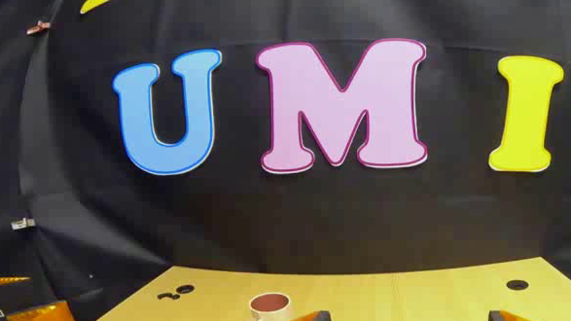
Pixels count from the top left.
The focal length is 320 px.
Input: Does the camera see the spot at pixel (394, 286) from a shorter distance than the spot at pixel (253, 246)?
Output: yes
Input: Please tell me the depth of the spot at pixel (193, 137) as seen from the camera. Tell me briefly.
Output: It's roughly 0.727m from the lens.
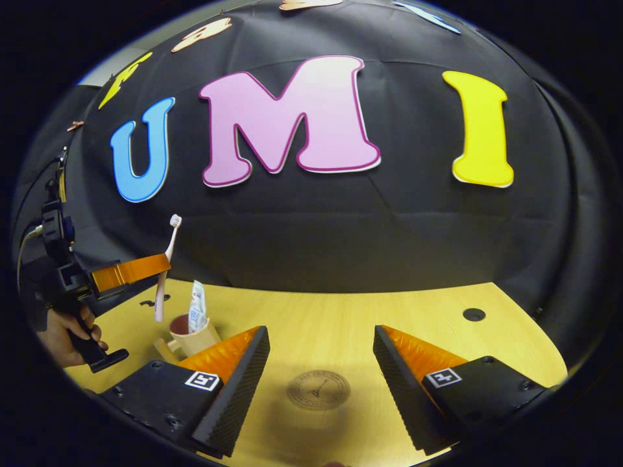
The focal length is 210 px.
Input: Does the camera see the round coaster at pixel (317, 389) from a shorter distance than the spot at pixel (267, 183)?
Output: yes
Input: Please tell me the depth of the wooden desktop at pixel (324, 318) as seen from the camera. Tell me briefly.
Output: It's roughly 0.405m from the lens.
